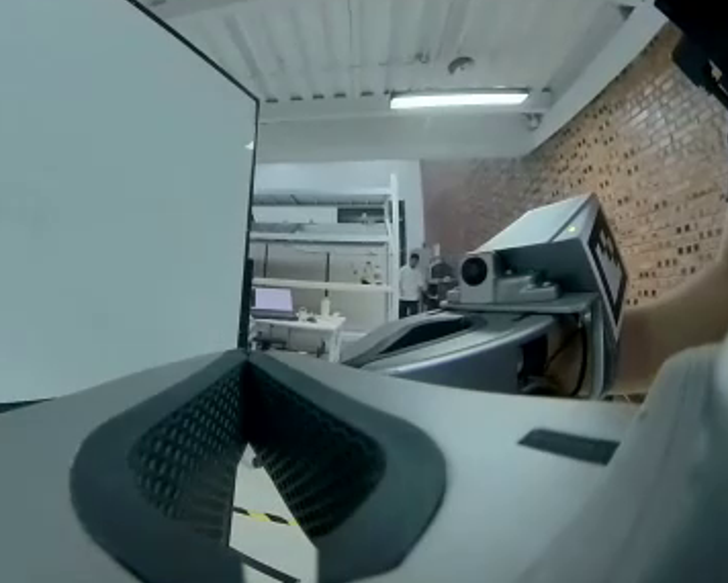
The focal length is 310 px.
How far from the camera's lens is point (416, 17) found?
1776 mm

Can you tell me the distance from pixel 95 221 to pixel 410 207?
709.1 cm

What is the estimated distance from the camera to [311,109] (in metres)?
2.848

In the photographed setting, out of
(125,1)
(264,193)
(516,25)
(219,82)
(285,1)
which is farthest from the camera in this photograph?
(264,193)

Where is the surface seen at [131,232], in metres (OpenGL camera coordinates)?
(-0.460, 0.095, -0.501)

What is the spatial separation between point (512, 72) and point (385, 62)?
50.79 inches

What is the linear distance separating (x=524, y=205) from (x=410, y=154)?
156.8 cm

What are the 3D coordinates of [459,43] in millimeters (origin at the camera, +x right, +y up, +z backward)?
(834, 1664, -1857)

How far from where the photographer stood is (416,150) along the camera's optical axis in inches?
133.47

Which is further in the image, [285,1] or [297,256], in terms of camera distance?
[297,256]

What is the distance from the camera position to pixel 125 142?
44.1 cm

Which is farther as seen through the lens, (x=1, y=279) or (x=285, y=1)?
(x=285, y=1)

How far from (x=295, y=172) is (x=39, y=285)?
4.902m

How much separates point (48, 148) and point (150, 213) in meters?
0.264

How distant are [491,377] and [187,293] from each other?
717mm

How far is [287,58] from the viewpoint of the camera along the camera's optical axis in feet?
6.804

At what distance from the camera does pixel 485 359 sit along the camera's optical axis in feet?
0.498

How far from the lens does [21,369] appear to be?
320 millimetres

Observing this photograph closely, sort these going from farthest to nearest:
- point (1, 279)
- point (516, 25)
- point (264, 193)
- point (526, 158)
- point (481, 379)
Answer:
point (526, 158)
point (264, 193)
point (516, 25)
point (1, 279)
point (481, 379)

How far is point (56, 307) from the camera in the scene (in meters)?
0.369

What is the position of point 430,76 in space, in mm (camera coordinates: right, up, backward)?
(769, 1922, -2572)

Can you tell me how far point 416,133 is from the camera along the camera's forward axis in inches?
132.03

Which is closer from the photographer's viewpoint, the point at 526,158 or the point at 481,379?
the point at 481,379
